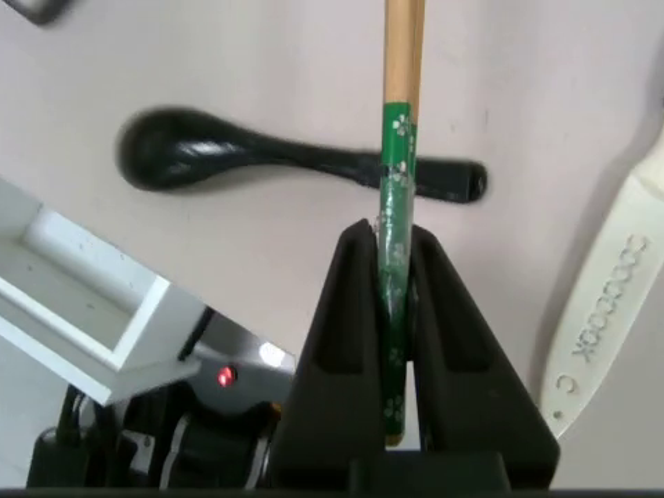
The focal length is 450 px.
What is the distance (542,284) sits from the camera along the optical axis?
179 millimetres

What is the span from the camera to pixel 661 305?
0.171 metres

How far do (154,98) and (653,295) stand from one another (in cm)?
23.0

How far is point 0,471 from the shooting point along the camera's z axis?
3.610 ft

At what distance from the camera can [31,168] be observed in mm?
213

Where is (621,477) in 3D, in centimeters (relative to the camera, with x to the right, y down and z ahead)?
(11.3, 8.9, 16.7)

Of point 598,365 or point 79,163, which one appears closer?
point 598,365

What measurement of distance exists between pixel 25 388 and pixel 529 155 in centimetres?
126.7

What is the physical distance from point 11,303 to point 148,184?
0.441 metres

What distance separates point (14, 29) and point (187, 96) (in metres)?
0.096

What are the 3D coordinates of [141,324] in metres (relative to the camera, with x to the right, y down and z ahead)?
(-0.209, 0.083, 0.503)

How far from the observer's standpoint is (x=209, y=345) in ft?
2.429

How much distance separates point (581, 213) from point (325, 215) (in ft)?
0.350

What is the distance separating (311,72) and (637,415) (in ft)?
0.643

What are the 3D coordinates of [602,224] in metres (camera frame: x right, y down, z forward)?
(0.111, -0.010, 0.178)

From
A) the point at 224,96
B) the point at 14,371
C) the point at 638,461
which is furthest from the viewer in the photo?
the point at 14,371

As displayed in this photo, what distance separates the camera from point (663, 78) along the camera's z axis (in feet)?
0.601

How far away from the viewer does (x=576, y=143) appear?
0.184 meters

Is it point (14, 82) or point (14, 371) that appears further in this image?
point (14, 371)

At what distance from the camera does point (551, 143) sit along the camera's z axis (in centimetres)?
18.5

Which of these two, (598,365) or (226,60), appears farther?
(226,60)

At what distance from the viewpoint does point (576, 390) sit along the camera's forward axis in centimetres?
17.0

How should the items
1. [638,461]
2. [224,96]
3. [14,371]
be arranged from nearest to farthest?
[638,461], [224,96], [14,371]
